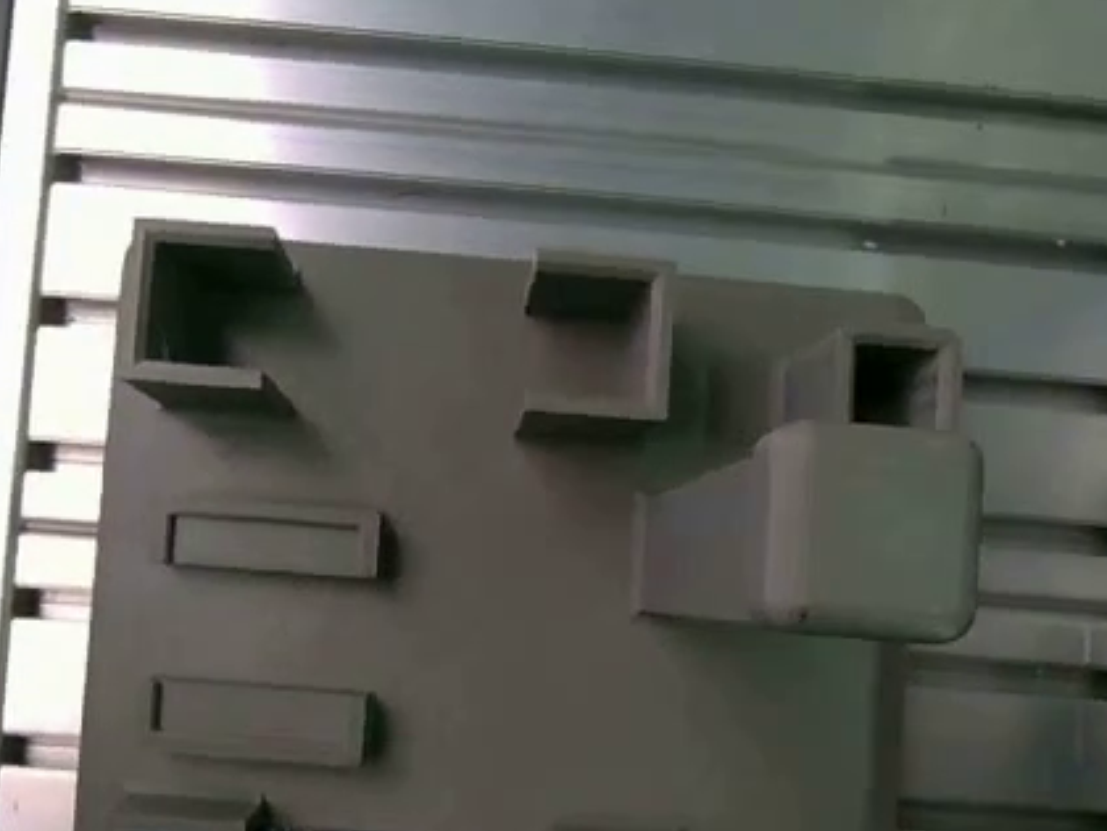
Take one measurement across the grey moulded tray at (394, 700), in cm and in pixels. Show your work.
Actual size ≈ 21.0 cm
Edge pixels: (94, 620), (886, 678)
Size in the image = √((886 - 94)² + (678 - 620)²) = 794 px
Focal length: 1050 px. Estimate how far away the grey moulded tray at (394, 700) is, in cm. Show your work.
Depth = focal length × actual size / size in the image = 1050 × 21.0 / 794 = 27.8 cm
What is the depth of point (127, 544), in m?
0.274
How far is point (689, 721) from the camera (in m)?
0.277
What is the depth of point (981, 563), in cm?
28.7
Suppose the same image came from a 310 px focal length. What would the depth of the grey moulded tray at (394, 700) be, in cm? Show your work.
Depth = focal length × actual size / size in the image = 310 × 21.0 / 794 = 8.2 cm
